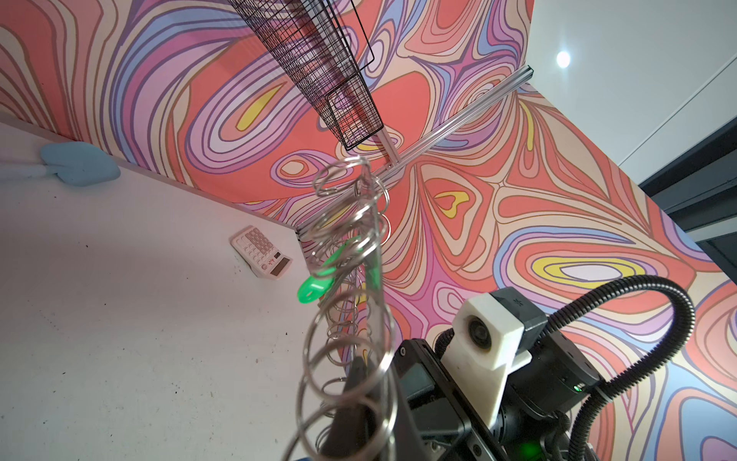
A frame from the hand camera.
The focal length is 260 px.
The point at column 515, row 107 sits 33.5 inches from the camera.
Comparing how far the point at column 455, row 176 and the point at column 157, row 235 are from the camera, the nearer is the point at column 157, row 235.
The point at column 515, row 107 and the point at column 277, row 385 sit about 39.5 inches from each other.
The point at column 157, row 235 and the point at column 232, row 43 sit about 13.9 inches from each other.
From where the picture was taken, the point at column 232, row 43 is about 17.9 inches away.
